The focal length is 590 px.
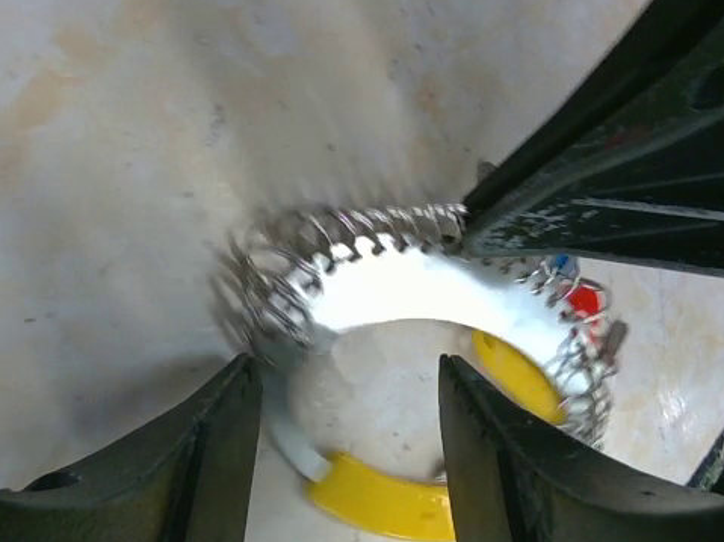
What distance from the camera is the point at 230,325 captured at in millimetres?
153

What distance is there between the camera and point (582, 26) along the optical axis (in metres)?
0.23

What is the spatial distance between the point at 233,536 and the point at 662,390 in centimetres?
21.2

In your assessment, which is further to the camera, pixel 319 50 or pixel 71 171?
pixel 319 50

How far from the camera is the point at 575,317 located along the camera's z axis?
0.21m

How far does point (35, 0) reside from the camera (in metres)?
0.13

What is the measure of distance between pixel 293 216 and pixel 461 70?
81 millimetres

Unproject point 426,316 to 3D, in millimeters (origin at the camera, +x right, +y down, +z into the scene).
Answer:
(20, 14, 184)

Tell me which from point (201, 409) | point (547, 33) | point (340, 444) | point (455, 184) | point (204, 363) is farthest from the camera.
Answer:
point (547, 33)

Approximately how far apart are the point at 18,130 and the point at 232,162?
4.9 cm

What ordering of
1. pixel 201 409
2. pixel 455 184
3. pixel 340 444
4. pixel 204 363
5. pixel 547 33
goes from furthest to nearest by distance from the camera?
1. pixel 547 33
2. pixel 455 184
3. pixel 340 444
4. pixel 204 363
5. pixel 201 409

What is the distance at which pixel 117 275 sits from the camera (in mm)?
138

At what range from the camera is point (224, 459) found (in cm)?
10.6

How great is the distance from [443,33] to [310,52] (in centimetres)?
5.1

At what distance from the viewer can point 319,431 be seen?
0.545 ft

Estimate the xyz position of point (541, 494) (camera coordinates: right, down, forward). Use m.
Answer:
(0.021, 0.027, 0.069)

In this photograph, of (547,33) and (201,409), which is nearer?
(201,409)

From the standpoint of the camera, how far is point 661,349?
257 mm

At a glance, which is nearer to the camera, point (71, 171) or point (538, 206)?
point (71, 171)

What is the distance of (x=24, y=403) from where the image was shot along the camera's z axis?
0.13m

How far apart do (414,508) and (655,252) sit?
0.332 feet

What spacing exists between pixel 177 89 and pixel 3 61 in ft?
0.12

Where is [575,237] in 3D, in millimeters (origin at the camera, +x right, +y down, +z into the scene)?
(58, -9, 163)
